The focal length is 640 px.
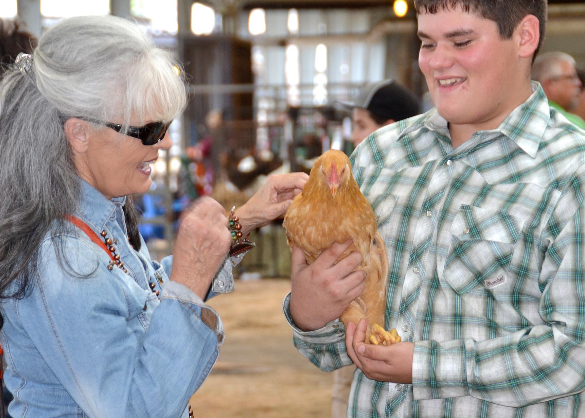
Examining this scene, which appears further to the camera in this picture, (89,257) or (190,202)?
(190,202)

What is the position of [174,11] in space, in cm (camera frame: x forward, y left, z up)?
(1625, 300, 503)

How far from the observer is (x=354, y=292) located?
5.12 feet

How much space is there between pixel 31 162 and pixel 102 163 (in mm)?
154

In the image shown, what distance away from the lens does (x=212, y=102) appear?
13581 mm

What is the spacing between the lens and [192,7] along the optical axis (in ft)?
53.4

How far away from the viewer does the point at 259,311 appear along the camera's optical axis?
735 centimetres

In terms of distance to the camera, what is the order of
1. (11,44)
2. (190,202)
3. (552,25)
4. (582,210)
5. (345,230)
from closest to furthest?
(582,210), (345,230), (11,44), (190,202), (552,25)

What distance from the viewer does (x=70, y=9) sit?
14570 millimetres

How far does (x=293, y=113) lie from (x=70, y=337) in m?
9.85

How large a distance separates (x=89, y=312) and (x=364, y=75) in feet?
58.6

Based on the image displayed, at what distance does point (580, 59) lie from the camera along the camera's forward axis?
16393 millimetres

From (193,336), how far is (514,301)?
705mm

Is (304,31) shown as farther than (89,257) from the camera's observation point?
Yes

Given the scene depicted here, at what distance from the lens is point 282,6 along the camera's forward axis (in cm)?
1625

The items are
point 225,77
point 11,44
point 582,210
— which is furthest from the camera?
point 225,77

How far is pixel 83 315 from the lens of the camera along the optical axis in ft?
4.16

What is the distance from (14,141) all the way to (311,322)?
815 mm

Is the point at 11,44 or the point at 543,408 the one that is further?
the point at 11,44

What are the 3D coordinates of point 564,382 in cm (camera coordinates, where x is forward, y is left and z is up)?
(129, -55, -35)

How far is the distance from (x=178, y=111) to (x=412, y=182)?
0.61 metres

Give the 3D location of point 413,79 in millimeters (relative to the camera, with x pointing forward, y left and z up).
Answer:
(15360, -2925, 3146)

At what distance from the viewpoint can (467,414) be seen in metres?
1.43
